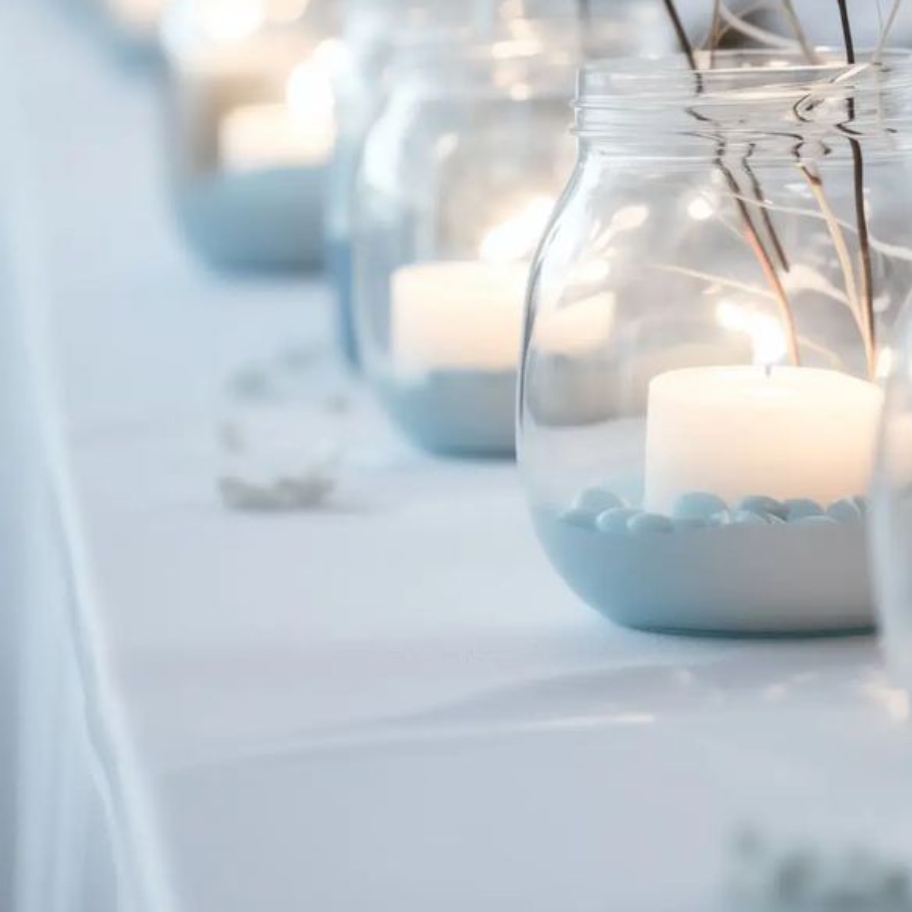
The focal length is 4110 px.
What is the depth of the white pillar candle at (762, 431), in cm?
87.2
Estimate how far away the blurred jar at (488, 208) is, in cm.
109.5
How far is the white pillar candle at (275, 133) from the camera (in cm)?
150.1
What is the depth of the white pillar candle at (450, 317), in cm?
106.4
